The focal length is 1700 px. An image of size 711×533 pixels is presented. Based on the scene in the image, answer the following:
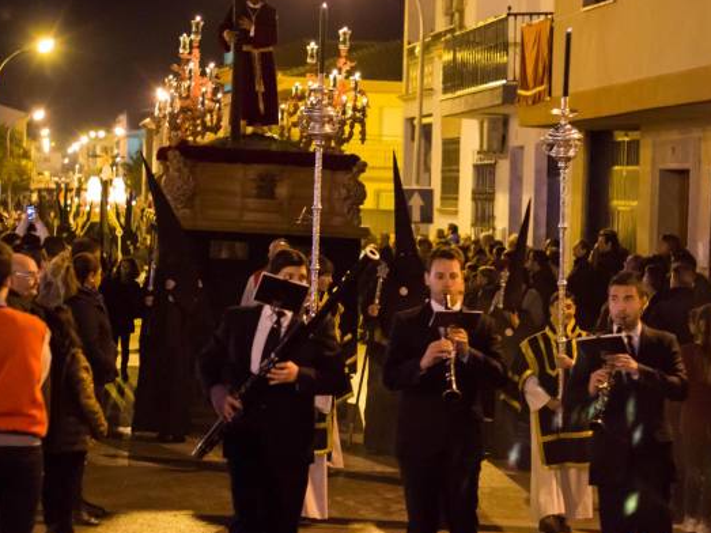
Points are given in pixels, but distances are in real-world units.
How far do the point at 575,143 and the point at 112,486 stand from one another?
4.86m

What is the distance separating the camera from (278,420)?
324 inches

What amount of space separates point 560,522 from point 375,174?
48.7 m

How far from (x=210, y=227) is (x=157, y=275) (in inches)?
55.1

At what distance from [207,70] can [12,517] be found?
1831cm

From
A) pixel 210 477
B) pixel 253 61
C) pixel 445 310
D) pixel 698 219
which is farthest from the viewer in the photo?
pixel 698 219

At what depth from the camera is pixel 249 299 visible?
10.2 m

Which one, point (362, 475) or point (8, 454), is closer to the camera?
point (8, 454)

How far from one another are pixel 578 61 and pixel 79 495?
14663 mm

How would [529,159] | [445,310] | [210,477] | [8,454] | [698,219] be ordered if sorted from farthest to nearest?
[529,159] > [698,219] > [210,477] > [445,310] > [8,454]

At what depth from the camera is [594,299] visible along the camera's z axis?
62.5 feet

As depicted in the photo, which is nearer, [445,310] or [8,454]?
[8,454]

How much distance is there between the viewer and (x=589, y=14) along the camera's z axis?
24.0 metres

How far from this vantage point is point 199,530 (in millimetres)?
11096

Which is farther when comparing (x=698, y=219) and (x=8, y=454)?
(x=698, y=219)

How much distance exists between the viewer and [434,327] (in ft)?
28.2

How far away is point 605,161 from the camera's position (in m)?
26.9

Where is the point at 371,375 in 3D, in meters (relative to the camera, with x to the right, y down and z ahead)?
(0.14, 0.95, 14.80)

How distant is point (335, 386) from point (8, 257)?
188cm

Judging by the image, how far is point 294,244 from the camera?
16024mm

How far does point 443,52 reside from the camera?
3535 cm

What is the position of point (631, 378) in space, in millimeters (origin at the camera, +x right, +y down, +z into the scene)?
(1400, 569, 8631)

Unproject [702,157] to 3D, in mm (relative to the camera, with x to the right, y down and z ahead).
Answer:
(4611, -1456, 22635)
